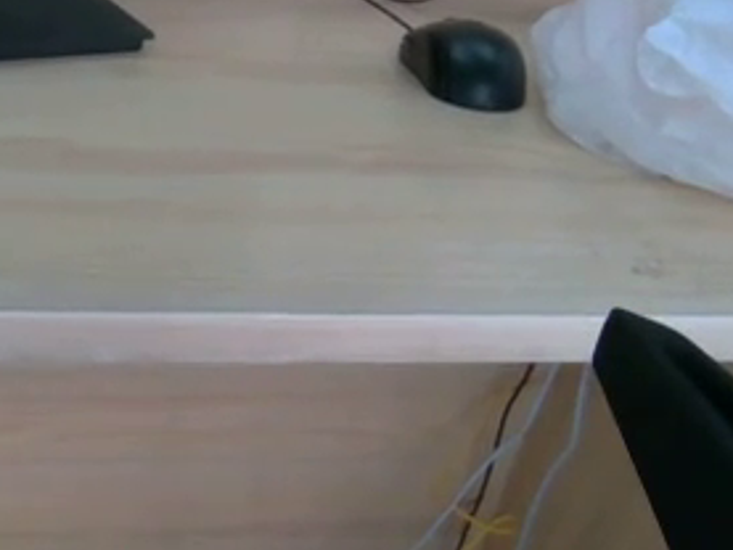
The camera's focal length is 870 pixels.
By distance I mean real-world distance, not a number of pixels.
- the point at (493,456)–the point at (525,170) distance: 0.639 m
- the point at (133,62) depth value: 0.442 m
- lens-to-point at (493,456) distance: 0.987 m
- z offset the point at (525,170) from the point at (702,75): 0.056 m
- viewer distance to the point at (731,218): 0.394 m
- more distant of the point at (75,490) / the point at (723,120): The point at (75,490)
